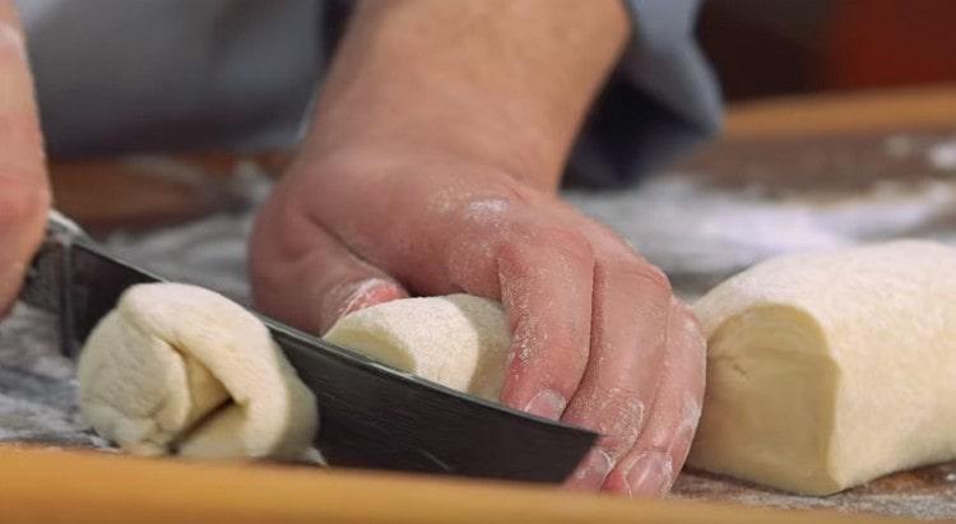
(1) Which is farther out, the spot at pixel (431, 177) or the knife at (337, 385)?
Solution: I think the spot at pixel (431, 177).
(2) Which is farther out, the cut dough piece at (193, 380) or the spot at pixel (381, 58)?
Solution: I think the spot at pixel (381, 58).
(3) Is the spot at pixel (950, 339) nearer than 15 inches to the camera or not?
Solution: no
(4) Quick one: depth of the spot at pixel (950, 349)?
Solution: That's 60.3 centimeters.
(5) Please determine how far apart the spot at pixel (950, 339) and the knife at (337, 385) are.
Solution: My estimate is 16.9 centimeters.
